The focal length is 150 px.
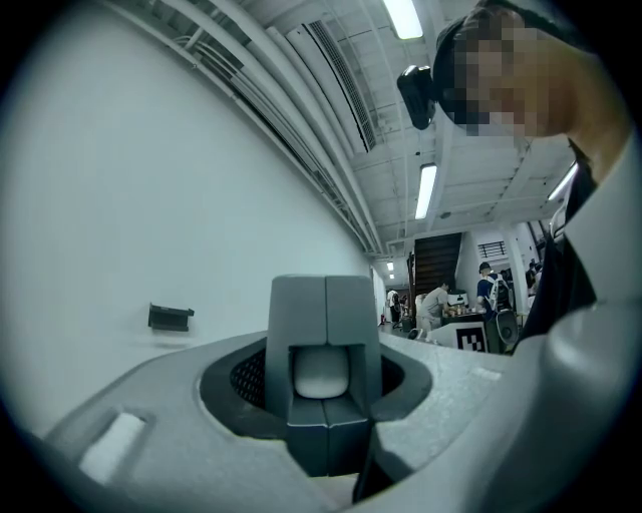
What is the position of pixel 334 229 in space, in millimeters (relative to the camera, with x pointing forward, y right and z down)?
(2233, 265, -360)

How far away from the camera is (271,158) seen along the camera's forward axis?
1.184 metres

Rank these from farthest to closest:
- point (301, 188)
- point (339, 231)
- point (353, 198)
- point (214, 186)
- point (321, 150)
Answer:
1. point (339, 231)
2. point (353, 198)
3. point (301, 188)
4. point (321, 150)
5. point (214, 186)

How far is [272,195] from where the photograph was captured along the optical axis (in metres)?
1.156

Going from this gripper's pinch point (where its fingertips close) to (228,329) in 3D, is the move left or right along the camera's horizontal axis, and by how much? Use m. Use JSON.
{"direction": "left", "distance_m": 0.480}

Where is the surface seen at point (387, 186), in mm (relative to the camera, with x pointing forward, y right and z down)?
(2123, 1104, -1049)

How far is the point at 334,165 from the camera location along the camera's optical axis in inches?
63.73

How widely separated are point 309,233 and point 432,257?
377.6 centimetres

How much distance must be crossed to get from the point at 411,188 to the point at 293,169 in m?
1.858

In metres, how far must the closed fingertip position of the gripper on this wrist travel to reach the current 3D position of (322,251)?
1.679

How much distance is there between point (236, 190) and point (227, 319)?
76.8cm

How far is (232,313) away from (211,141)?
40.76 inches

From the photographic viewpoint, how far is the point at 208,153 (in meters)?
0.681

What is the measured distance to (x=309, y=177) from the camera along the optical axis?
1556 mm

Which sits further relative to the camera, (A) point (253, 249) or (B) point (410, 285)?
(B) point (410, 285)

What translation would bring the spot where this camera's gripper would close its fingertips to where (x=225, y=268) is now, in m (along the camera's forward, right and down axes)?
(0.638, -0.503, 0.023)

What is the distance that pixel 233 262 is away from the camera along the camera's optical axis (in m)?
0.796

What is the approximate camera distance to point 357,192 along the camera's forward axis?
183.8 cm

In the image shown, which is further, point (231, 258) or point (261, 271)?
point (261, 271)

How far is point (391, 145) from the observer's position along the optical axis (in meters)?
1.477

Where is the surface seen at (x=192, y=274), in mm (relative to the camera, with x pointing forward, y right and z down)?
(588, -580, 94)

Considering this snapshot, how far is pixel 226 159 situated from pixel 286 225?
26.56 inches

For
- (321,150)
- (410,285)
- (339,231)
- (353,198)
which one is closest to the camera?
(321,150)

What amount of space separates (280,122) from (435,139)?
1.745 metres

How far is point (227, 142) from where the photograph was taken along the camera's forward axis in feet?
2.611

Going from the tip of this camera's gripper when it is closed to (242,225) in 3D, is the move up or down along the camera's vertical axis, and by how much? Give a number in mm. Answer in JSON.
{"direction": "up", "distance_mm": 228}
